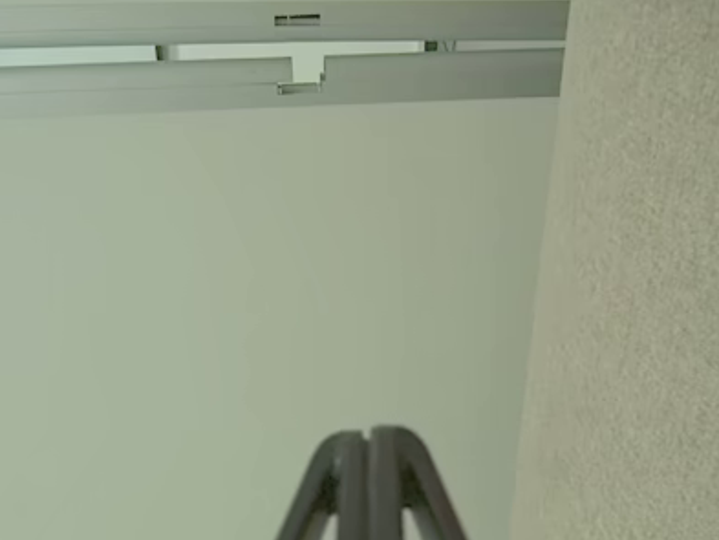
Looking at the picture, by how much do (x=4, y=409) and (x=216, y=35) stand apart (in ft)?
1.313

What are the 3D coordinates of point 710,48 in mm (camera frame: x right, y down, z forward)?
(102, -63, 273)

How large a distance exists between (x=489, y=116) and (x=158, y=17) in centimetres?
27.9

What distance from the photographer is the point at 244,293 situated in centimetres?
82.4

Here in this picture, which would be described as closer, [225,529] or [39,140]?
[39,140]

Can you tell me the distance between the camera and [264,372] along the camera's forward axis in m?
0.860

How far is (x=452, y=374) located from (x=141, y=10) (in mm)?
433

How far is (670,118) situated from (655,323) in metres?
0.067

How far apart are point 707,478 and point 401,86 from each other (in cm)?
54.3

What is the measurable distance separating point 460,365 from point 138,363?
309mm

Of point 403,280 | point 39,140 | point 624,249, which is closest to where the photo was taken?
point 624,249

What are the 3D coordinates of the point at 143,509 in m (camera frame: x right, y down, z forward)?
(-0.223, 0.249, 0.910)

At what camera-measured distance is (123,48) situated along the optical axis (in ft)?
2.383

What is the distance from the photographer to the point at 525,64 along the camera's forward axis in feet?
2.515

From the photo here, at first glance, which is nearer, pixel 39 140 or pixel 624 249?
pixel 624 249

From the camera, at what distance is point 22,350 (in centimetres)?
81.5

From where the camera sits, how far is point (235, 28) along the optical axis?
728 mm

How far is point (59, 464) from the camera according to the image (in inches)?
34.32

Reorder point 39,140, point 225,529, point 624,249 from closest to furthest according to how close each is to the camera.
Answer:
point 624,249
point 39,140
point 225,529

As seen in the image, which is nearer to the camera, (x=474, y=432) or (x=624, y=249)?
(x=624, y=249)

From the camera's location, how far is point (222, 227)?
794 mm

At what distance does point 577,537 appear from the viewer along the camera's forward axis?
0.391 metres

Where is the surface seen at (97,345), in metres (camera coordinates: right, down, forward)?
(-0.240, 0.070, 0.825)
